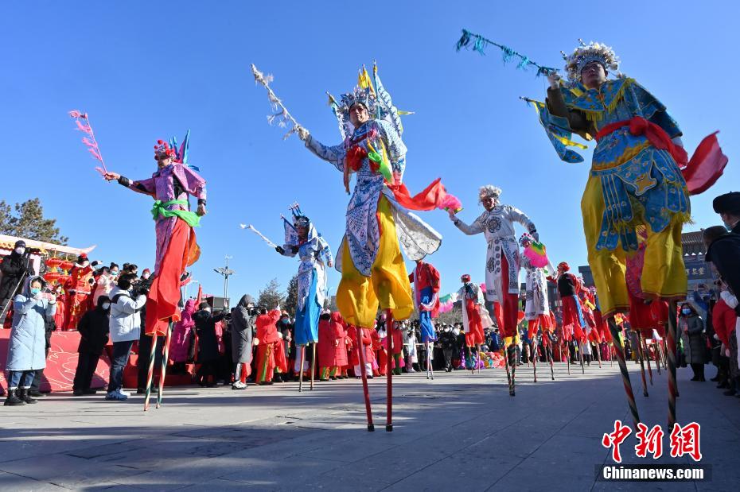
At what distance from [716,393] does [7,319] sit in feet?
43.7

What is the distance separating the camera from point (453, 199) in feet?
13.9

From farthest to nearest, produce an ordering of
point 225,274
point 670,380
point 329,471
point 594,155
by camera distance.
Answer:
point 225,274, point 594,155, point 670,380, point 329,471

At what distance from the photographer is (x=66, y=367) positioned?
8.95m

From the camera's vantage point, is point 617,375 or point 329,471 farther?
point 617,375

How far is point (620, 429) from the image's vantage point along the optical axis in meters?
2.47

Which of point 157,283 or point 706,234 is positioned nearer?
point 706,234

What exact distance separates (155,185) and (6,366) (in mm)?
3680

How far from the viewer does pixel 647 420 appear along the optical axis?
3693 millimetres

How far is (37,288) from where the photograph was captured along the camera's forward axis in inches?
281

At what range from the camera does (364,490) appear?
74.3 inches

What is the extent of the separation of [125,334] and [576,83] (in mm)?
7662

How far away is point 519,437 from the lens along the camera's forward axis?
2986mm

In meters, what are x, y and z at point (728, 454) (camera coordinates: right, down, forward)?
(1.96, 1.14, 2.47)

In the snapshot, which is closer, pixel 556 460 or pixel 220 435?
pixel 556 460

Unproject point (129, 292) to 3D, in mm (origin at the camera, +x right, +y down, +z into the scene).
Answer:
(-4311, 827, 8094)

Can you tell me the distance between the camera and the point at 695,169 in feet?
10.8

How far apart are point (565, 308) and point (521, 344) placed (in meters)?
11.6

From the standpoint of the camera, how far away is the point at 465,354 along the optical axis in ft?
65.7

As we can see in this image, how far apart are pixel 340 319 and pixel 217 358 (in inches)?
127

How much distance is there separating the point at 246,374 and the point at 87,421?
6275 mm

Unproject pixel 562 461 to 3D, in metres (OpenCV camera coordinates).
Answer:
(1.00, 1.13, 2.36)

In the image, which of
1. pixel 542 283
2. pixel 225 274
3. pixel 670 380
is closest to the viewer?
pixel 670 380
